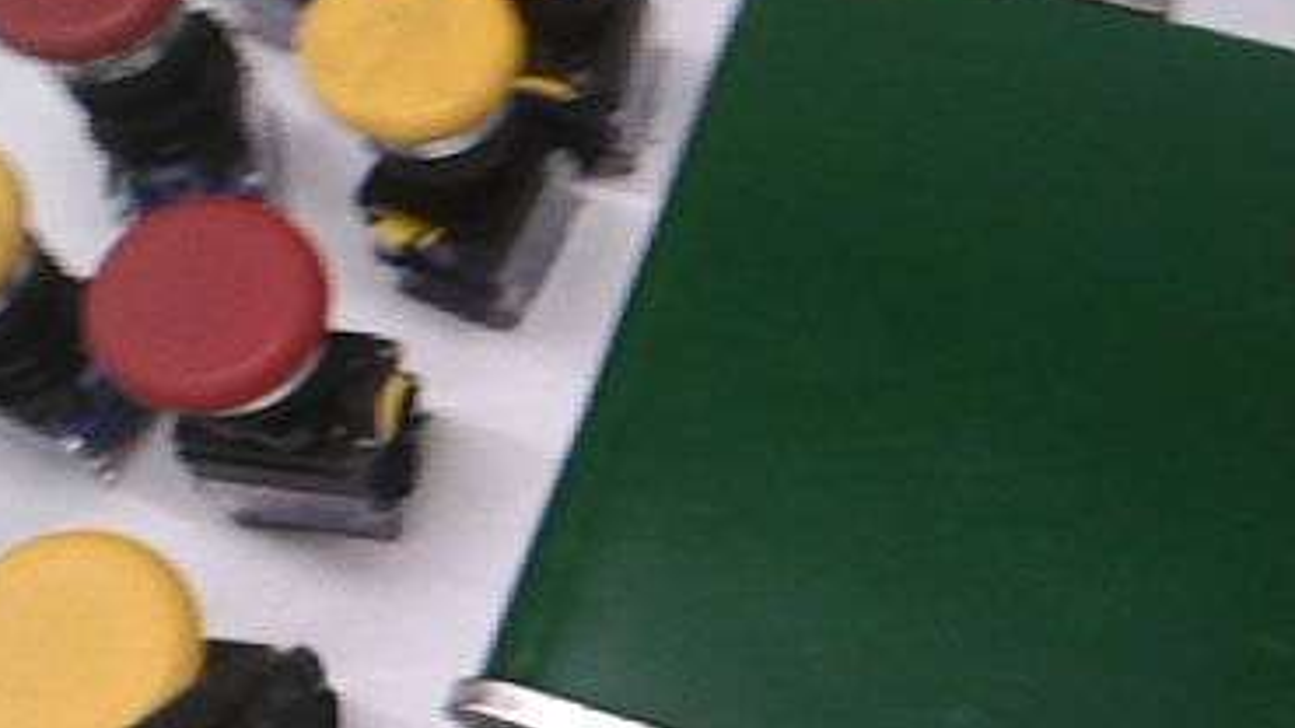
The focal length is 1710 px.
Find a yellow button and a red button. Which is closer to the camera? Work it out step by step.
Yellow button: pixel (64, 642), depth ≈ 24.8 cm
Red button: pixel (204, 309), depth ≈ 27.3 cm
Depths: 24.8 < 27.3
Closer to the camera: yellow button
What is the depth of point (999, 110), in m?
0.299
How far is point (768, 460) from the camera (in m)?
0.270
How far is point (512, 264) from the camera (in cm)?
33.9
